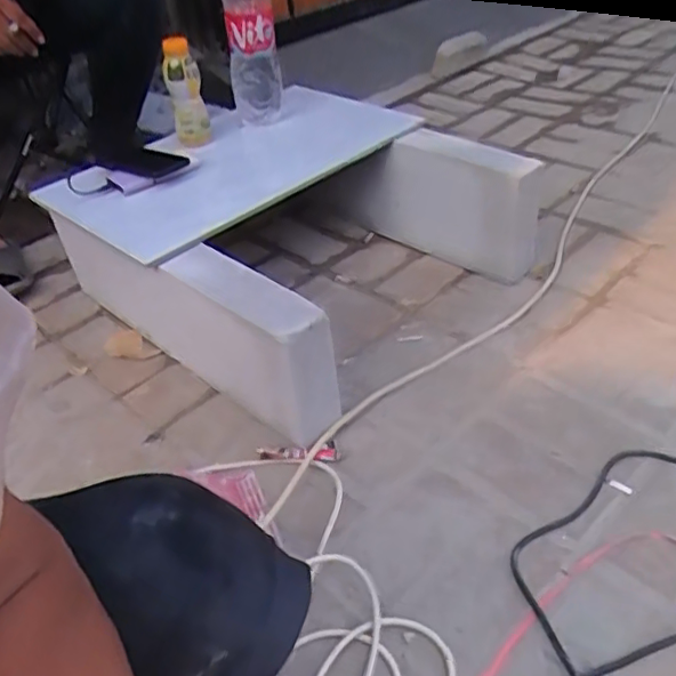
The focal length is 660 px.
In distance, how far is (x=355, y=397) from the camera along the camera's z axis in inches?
38.43

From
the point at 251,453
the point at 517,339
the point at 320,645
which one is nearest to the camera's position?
the point at 320,645

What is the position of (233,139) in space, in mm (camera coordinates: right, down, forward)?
(-202, -383, 1278)

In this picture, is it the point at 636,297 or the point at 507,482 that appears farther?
the point at 636,297

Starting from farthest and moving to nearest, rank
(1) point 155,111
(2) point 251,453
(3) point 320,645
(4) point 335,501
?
(1) point 155,111, (2) point 251,453, (4) point 335,501, (3) point 320,645

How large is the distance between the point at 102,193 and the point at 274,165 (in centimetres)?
34.5

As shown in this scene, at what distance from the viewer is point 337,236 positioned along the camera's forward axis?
128.4 centimetres

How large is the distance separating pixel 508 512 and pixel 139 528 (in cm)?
54.4

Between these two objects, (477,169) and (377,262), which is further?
(377,262)

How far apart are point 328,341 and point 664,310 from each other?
0.565m

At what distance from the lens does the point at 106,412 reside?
99.4 centimetres

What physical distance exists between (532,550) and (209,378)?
497 mm

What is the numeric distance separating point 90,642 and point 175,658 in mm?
71

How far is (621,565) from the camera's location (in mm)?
709

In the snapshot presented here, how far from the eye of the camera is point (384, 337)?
105.6cm

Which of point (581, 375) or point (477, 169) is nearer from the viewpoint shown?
point (581, 375)

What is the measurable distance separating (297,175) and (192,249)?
1.313 feet

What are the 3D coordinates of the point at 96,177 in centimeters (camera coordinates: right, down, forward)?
(-38.2, -25.4, 104.8)

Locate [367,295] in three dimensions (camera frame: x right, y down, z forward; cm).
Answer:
(5.0, -7.3, 113.5)

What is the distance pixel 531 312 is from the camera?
1046mm

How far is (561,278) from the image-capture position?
3.793 ft

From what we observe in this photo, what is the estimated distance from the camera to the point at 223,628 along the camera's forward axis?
1.055ft

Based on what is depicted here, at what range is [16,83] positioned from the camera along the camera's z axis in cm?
167.5
